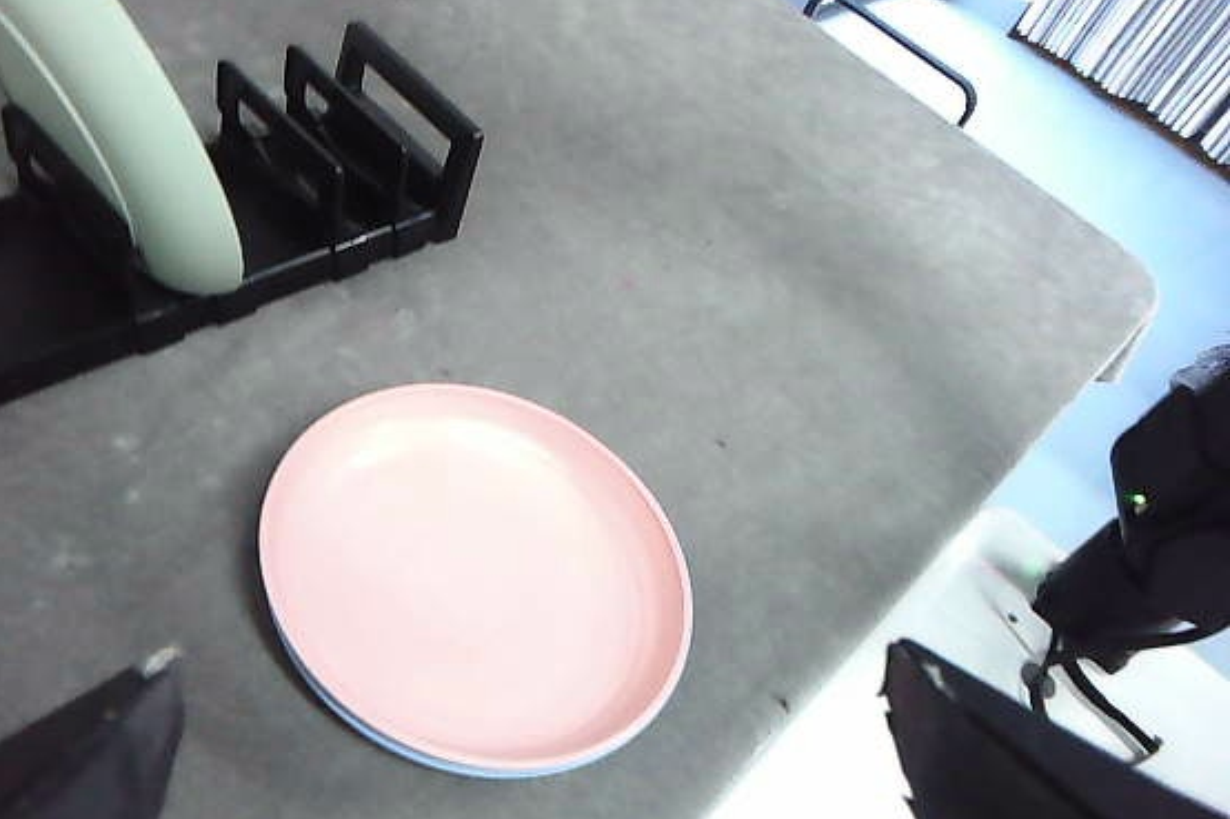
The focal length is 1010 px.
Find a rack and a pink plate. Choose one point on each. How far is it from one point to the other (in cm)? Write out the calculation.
Rack: pixel (143, 256), depth ≈ 46.9 cm
Pink plate: pixel (476, 578), depth ≈ 47.9 cm
Gap across the image ≈ 21.5 cm
Depth gap = 47.9 - 46.9 = 1.0 cm
Total distance = √(gap across the image² + depth gap²) = √(21.5² + 1.0²) = 21.5 cm
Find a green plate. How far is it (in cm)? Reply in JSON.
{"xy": [98, 100], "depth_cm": 37.9}
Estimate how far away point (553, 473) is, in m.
0.53
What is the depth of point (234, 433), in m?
0.50
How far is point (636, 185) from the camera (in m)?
0.74
